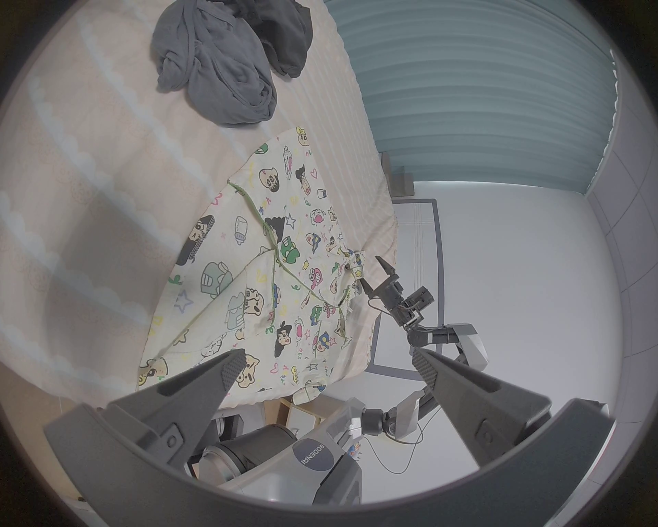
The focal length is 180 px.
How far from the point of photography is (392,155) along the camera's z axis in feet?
4.866

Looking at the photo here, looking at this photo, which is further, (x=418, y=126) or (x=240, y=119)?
(x=418, y=126)

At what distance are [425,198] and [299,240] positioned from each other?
5.207 feet

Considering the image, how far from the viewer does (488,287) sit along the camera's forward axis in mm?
962

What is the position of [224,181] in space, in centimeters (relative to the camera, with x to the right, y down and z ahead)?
(-12.9, -10.3, 19.1)

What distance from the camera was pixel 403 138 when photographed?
127.9cm

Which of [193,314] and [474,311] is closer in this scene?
[193,314]

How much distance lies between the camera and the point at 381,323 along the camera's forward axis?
1134mm

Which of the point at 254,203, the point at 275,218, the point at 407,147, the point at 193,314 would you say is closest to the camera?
the point at 193,314

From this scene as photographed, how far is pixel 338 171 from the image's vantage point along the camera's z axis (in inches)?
19.95

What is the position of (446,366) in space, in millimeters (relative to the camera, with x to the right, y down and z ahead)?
(53, 46, 63)

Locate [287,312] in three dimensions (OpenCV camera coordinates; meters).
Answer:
(-0.073, 0.088, 0.308)

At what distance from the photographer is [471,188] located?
4.427 feet

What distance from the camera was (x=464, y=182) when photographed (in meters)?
1.410

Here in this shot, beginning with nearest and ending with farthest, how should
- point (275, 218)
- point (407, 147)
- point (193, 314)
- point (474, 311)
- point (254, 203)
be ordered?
point (193, 314), point (254, 203), point (275, 218), point (474, 311), point (407, 147)

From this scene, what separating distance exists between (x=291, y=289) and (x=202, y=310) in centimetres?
16.7

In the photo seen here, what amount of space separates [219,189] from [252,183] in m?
0.050

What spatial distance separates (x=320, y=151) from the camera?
15.95 inches

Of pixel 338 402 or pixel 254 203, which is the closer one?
pixel 254 203

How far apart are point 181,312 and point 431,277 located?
4.376ft

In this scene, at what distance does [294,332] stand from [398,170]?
1.865 m

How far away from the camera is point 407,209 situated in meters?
1.492

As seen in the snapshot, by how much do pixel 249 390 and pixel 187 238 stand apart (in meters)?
0.234
